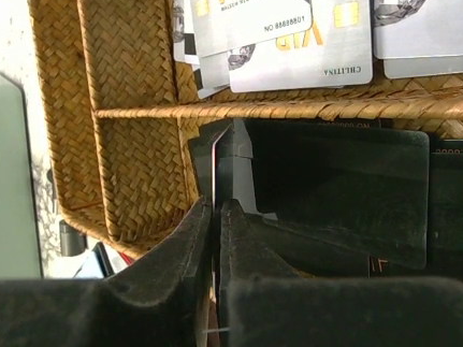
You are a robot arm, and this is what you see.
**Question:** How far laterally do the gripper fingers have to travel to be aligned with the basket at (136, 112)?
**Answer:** 4.3cm to the left.

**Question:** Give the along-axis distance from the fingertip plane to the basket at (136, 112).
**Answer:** 6.9cm.

